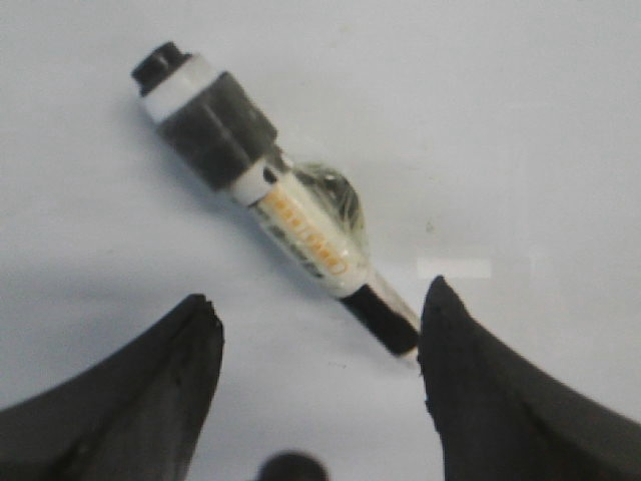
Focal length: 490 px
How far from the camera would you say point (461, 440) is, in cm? Around 9.5 centimetres.
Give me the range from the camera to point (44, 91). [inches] Around 5.2 inches.
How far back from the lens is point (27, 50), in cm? Around 12.7 centimetres.
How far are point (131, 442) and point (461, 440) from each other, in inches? Around 2.3 inches.
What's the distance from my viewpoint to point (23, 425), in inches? Around 2.6 inches.
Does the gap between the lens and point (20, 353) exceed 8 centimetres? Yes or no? Yes.
